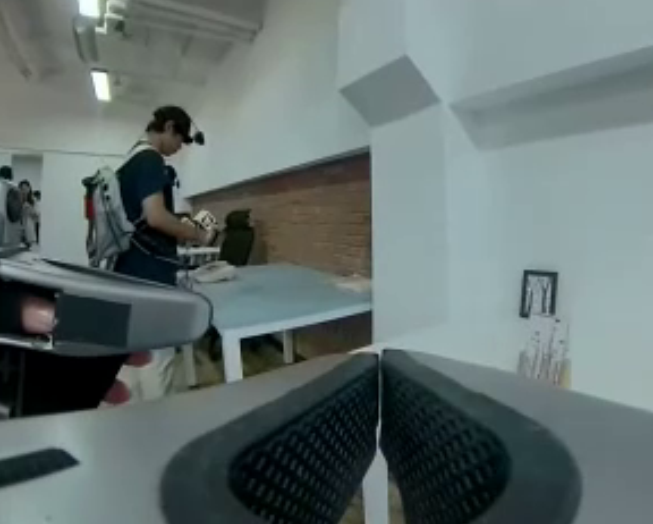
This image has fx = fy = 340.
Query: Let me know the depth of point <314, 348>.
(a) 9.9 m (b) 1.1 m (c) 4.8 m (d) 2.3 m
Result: d
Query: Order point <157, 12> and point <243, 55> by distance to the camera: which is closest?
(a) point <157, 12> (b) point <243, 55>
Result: a
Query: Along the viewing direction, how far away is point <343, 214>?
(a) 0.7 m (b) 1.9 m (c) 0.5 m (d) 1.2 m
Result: b
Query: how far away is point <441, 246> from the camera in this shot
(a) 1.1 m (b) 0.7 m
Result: a
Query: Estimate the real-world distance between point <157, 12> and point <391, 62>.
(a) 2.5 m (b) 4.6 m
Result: a
